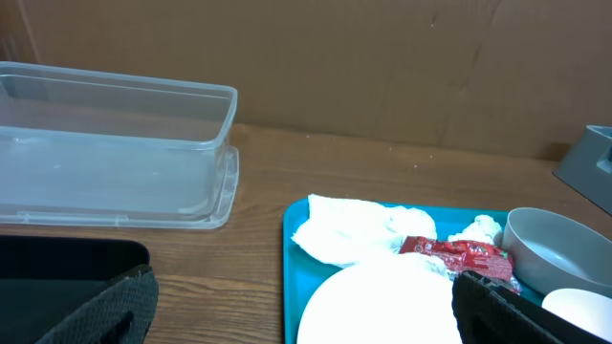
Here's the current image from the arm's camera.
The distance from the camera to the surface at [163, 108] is 43.7cm.
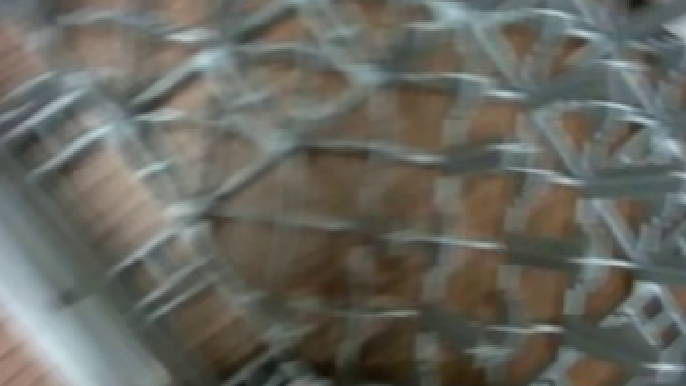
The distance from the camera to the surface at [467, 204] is 31.5cm.
